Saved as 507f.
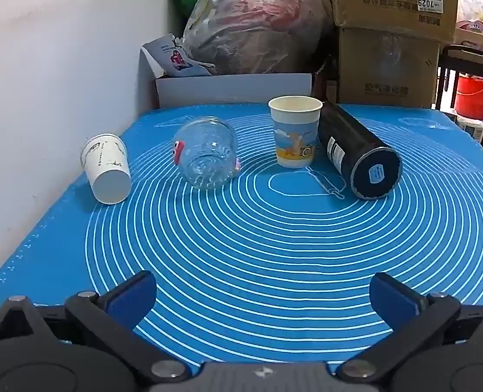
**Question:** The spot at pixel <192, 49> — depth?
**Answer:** 28.4 in.

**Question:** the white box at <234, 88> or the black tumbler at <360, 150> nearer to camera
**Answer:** The black tumbler.

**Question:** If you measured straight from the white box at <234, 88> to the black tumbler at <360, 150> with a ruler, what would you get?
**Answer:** 16.7 in.

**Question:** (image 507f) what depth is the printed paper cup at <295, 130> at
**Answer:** 15.7 in.

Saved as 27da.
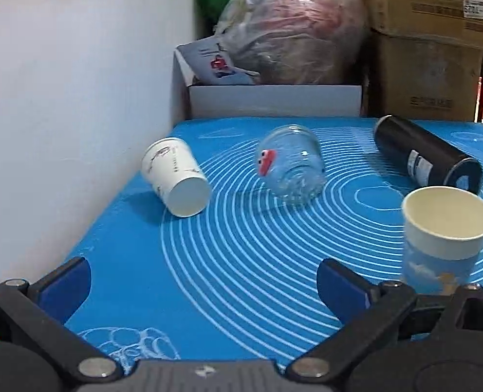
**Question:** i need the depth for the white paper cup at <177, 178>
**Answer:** 14.7 in.

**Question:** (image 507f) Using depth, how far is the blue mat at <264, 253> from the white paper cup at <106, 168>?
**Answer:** 8.3 in.

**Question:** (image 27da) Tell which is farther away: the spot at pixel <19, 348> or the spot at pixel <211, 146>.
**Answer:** The spot at pixel <211, 146>.

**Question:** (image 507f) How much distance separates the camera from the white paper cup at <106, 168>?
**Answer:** 14.2 in.

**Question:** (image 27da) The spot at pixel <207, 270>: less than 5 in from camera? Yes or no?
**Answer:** No.

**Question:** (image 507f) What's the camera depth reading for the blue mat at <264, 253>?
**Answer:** 11.8 in.

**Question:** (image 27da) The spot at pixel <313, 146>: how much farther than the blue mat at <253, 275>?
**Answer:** 3.5 in.

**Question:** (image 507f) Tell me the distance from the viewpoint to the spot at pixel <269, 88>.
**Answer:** 26.5 in.

